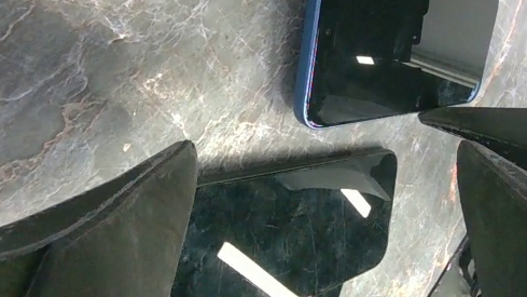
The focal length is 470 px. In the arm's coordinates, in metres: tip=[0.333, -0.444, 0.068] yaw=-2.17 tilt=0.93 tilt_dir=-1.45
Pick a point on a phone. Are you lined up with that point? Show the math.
Phone: pixel (398, 25)
Spot straight below the gripper: (231, 107)
Gap right in the image ≈ 0.082 m
Gap up in the image ≈ 0.024 m
Image right, in the arm's axes = (cos(yaw), sin(yaw)) = (cos(-2.17), sin(-2.17)) = (-0.564, -0.826)
Image up, in the arm's axes = (-sin(yaw), cos(yaw)) = (0.826, -0.564)
Move = gap right × image right + gap up × image up = 0.082 × (-0.564, -0.826) + 0.024 × (0.826, -0.564) = (-0.026, -0.081) m
Goal = tip + move = (0.333, -0.444) + (-0.026, -0.081) = (0.307, -0.525) m
Length of the move = √((-0.026)² + (-0.081)²) = 0.085 m
Lined up (within 0.02 m)? 0.085 ≥ 0.02, so no
